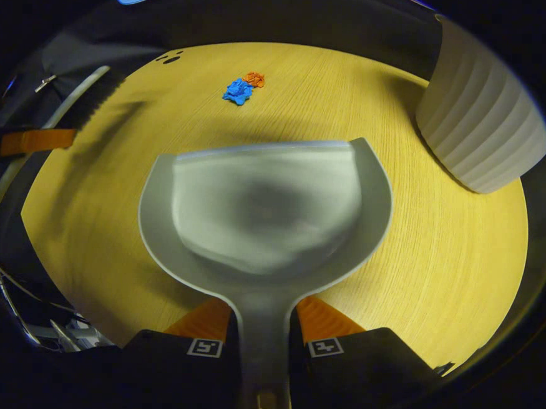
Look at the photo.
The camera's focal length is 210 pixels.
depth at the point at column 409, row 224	15.3 cm
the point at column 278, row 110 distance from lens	22.5 cm
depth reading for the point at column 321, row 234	15.6 cm
